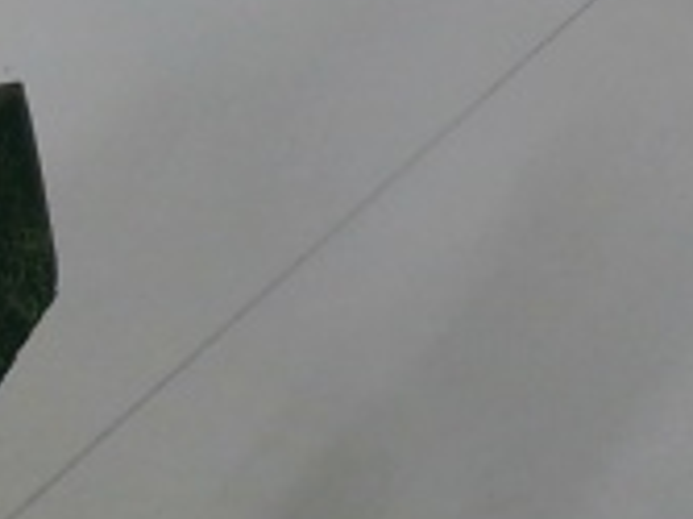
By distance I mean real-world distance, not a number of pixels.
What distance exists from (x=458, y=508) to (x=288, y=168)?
0.076 meters

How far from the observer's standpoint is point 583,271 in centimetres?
17.3

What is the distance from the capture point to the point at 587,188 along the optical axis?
180mm

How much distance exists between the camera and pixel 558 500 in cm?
15.5

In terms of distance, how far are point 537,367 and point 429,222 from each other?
0.119ft

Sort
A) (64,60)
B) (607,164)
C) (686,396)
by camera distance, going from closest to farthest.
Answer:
1. (686,396)
2. (607,164)
3. (64,60)

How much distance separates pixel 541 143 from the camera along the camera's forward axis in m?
0.186

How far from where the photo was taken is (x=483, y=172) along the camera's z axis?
0.603 ft

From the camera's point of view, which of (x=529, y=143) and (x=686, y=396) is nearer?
(x=686, y=396)

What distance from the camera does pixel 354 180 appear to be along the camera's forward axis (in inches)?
7.30

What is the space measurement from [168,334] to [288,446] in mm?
32

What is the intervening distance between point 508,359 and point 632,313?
2.6 centimetres

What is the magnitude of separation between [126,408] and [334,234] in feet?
0.166

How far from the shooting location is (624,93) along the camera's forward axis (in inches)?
7.48

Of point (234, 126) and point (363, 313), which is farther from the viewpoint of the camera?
point (234, 126)

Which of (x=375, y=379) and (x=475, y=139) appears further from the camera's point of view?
(x=475, y=139)

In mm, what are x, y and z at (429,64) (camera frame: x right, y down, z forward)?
(19, -43, 197)

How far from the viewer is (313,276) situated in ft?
0.580

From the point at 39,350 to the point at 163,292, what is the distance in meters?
0.025

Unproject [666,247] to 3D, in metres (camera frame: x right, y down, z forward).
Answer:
(0.063, -0.002, 0.174)

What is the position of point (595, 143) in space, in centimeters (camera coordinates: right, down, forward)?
(5.3, -2.4, 18.5)

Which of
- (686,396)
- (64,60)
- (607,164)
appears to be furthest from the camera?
(64,60)

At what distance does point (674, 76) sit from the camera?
0.627 ft
